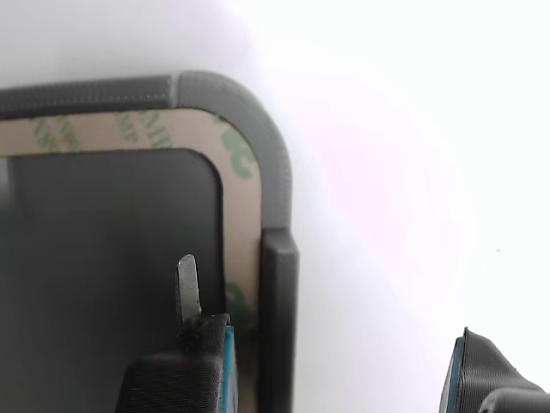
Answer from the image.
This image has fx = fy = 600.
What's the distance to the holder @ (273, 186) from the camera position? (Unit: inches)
6.7 in
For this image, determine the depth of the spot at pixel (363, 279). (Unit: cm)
24.1 cm
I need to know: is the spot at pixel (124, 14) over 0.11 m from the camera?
Yes
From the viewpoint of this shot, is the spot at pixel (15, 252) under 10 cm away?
No
